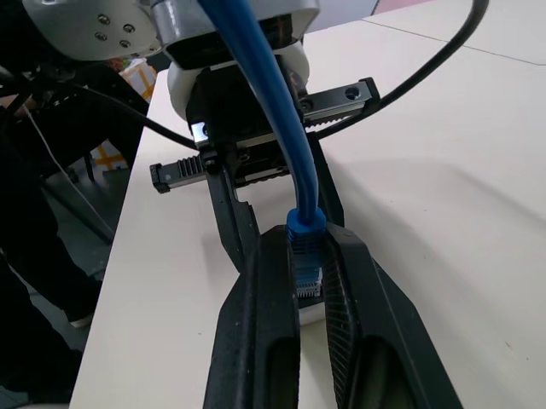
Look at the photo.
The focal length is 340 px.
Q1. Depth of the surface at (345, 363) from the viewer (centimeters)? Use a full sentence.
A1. In camera coordinates, the surface at (345, 363) has a depth of 6 cm.

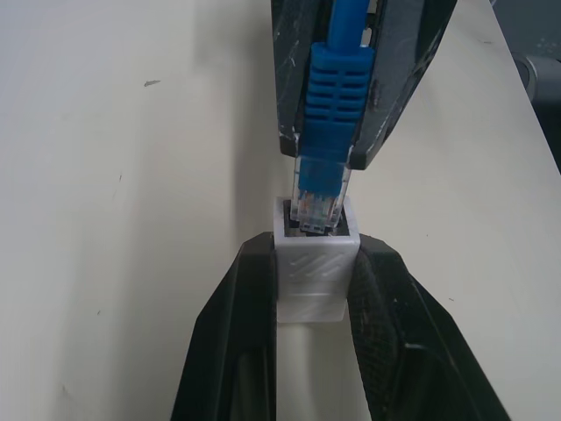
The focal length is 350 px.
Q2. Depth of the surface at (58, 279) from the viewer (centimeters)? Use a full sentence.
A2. In camera coordinates, the surface at (58, 279) has a depth of 11 cm.

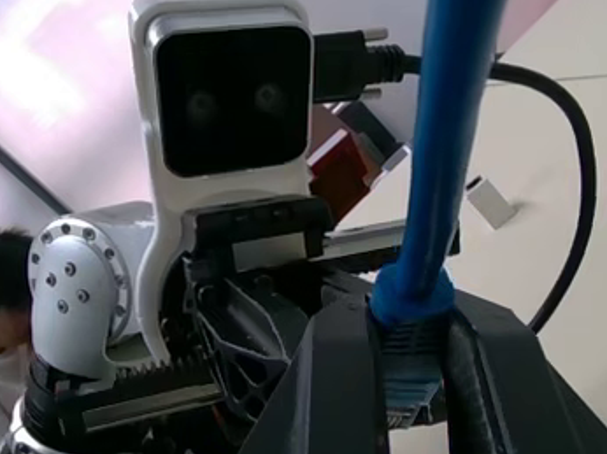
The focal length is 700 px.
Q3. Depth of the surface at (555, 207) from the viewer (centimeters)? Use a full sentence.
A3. In camera coordinates, the surface at (555, 207) has a depth of 43 cm.

